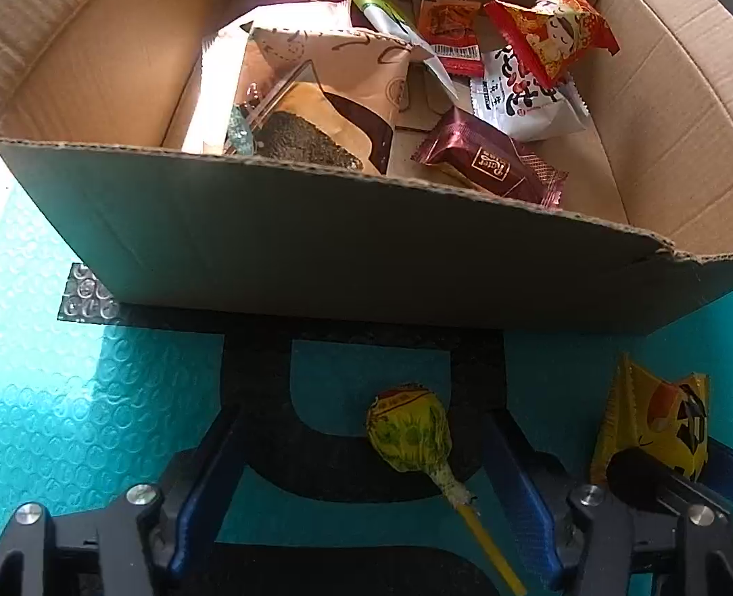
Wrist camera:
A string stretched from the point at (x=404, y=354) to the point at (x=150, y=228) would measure 9.3 centimeters.
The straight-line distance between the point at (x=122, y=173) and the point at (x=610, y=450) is 16.1 centimeters.
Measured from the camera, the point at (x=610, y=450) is 12.1 centimeters away.
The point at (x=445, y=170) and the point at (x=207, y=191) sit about 12.5 centimeters from each other.
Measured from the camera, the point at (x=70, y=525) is 6.1 centimeters away.
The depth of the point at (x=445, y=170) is 16.9 centimeters.
